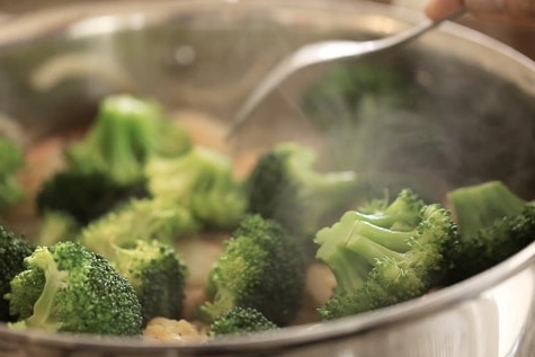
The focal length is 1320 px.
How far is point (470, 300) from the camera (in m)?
0.413
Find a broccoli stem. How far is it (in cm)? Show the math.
Pixel: (46, 292)
Opposite edges: (44, 329), (48, 251)
Apparent size = sqrt((48 - 44)^2 + (329 - 251)^2) = 78 px
Physical size ≈ 2.6 cm
Depth = focal length * physical size / apparent size = 1320 * 2.6 / 78 = 44.0 cm
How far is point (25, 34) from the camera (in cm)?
63.4
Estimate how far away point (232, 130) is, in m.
0.638
